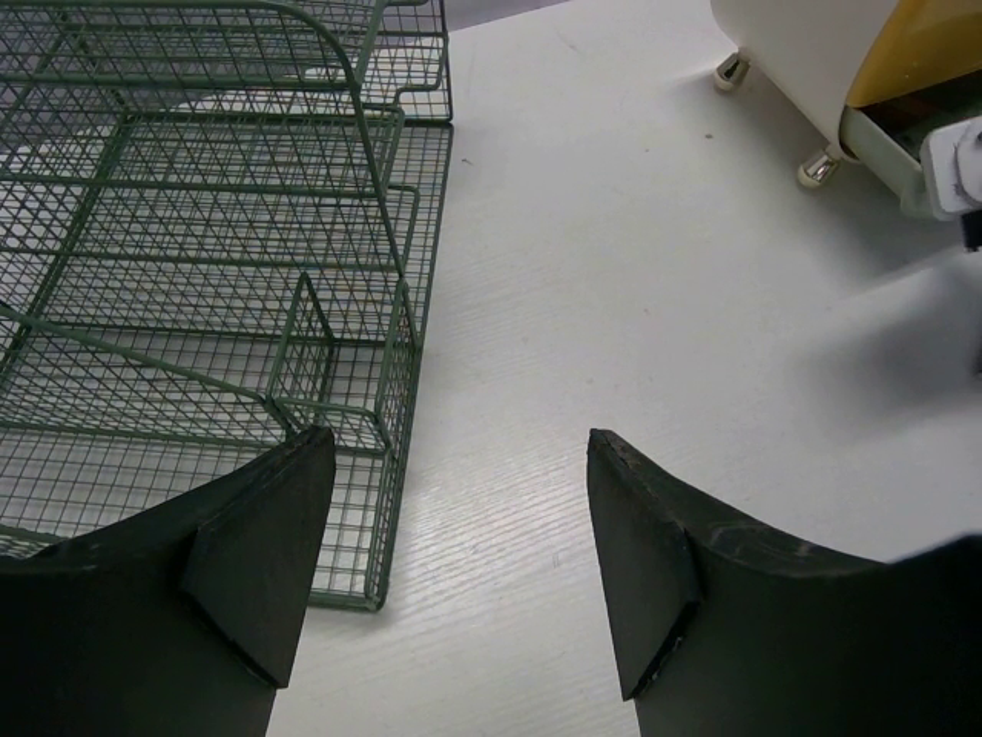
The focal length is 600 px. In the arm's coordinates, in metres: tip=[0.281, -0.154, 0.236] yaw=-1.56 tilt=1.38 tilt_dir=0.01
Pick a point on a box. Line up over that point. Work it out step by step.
Box: pixel (798, 62)
Going straight down, the gripper lands at: (478, 591)
Gap right in the image ≈ 0.219 m
Gap up in the image ≈ 0.325 m
Image right, in the arm's axes = (cos(yaw), sin(yaw)) = (cos(-1.56), sin(-1.56)) = (0.011, -1.000)
Image up, in the arm's axes = (-sin(yaw), cos(yaw)) = (1.000, 0.011)
Move = gap right × image right + gap up × image up = 0.219 × (0.011, -1.000) + 0.325 × (1.000, 0.011) = (0.327, -0.215) m
Target = tip + move = (0.281, -0.154) + (0.327, -0.215) = (0.608, -0.369) m
Distance to move = √(0.327² + (-0.215)²) = 0.391 m
Lined up already (within 0.02 m)? 0.391 ≥ 0.02, so no
